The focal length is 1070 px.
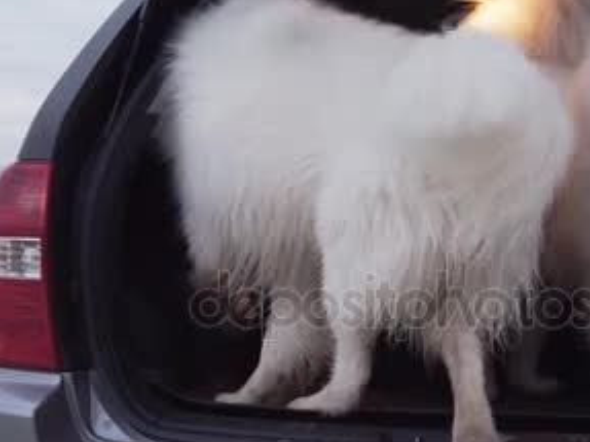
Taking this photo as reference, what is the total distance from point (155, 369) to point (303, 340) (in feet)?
1.18

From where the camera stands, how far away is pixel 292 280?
8.30 ft

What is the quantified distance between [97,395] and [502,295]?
80cm

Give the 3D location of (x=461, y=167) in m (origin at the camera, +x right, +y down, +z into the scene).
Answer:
(0.30, -0.10, 1.92)

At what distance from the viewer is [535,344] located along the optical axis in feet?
9.13

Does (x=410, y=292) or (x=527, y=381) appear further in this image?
(x=527, y=381)

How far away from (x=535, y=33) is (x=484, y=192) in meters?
0.79

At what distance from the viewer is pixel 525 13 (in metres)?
2.58

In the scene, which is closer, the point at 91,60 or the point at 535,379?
the point at 91,60

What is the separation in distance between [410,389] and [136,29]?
3.54 feet

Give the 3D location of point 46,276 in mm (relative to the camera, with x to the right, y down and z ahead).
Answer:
(-467, 104, 2081)

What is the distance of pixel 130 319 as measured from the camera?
2371 millimetres

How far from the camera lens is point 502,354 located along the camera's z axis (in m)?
2.83

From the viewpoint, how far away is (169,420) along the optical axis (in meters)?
2.09

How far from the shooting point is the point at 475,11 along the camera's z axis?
2692mm

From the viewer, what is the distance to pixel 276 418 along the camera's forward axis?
212 cm

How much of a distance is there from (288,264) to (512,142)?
76 cm

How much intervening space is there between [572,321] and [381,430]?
0.95 metres

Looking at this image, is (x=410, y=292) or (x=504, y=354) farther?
(x=504, y=354)

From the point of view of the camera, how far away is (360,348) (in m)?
2.22

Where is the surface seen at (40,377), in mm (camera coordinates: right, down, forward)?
(-475, 292, 2075)
